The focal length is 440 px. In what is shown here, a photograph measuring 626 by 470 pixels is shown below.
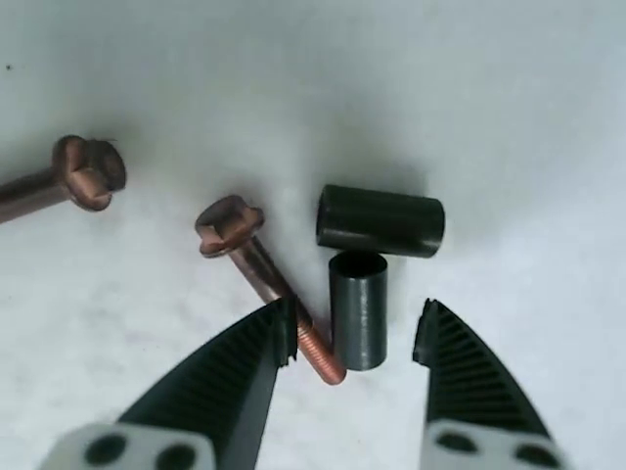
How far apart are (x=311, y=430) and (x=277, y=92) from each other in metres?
0.126

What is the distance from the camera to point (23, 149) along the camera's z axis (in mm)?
119

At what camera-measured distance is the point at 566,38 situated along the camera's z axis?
0.408ft

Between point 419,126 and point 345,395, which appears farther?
point 345,395

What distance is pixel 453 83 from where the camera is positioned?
126 millimetres

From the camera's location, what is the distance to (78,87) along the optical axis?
114 mm

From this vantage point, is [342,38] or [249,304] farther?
[249,304]

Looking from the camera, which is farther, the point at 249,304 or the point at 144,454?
the point at 249,304

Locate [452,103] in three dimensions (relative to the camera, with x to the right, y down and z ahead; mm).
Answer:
(38, -38, 128)

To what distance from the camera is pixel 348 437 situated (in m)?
0.176

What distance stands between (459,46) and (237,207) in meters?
0.075

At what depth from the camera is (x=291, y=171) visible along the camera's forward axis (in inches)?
5.11

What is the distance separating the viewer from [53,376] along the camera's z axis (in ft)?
0.484

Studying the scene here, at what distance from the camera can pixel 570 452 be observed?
19.8cm

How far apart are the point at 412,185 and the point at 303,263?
0.042 m

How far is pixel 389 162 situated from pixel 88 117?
8.4cm

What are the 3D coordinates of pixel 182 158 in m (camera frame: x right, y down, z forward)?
(-0.039, -0.022, 0.124)
